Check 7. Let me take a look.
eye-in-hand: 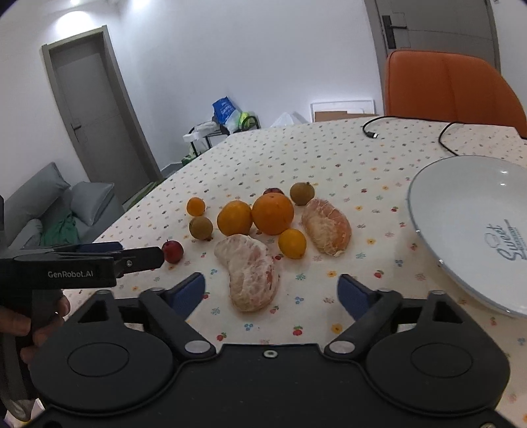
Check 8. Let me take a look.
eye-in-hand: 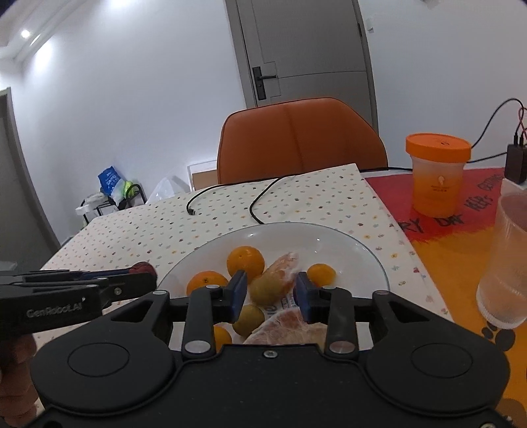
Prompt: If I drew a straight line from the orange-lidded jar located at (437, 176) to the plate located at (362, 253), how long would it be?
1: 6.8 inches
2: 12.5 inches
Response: 1: 6.8 inches

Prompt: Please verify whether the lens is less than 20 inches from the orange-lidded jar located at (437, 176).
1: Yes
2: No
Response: 1: Yes

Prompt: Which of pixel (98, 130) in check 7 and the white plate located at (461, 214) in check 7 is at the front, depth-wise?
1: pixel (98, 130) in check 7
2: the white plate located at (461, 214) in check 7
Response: 2: the white plate located at (461, 214) in check 7

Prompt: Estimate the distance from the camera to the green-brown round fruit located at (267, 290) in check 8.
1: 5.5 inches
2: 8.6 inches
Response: 2: 8.6 inches

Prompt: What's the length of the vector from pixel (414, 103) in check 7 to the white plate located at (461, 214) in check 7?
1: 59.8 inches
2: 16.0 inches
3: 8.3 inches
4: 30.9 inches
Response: 2: 16.0 inches

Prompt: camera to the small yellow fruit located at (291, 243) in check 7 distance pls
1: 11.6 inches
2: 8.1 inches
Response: 2: 8.1 inches

